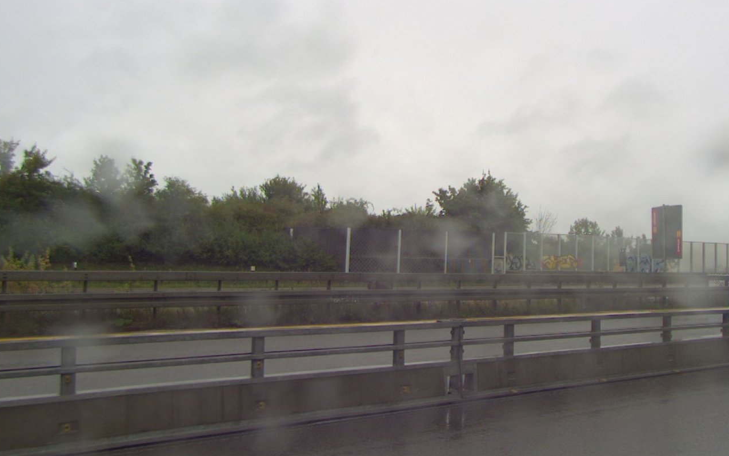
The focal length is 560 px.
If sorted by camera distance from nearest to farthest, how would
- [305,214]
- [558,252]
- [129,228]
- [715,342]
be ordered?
[715,342], [129,228], [305,214], [558,252]

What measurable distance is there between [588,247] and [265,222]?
28.0 m

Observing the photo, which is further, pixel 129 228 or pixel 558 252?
pixel 558 252

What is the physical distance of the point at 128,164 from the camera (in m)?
37.6

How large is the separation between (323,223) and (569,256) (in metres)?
22.0

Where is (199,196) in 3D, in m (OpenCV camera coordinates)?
(-11.66, -2.08, 40.42)

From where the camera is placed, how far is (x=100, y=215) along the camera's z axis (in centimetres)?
3567

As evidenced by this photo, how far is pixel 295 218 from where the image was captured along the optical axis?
4069 cm

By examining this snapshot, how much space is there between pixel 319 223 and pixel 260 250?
4.48 metres

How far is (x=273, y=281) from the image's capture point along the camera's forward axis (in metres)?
13.3

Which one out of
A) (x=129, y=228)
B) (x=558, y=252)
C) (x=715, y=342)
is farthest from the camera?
(x=558, y=252)

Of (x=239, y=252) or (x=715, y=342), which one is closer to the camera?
(x=715, y=342)

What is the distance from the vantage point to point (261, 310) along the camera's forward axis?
1278cm

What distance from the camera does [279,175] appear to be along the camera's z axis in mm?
51208

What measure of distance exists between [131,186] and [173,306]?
27676 mm

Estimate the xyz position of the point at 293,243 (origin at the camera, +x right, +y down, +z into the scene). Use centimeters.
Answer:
(-489, 109, 3918)

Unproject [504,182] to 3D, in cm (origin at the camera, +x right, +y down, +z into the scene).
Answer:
(1231, -380, 4931)

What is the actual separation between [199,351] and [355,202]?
1509 inches

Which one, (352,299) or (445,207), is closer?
(352,299)

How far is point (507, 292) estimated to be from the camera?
16.1 metres

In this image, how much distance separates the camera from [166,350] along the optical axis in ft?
26.9

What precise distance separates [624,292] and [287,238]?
24946 mm

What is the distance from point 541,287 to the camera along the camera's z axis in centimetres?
1673
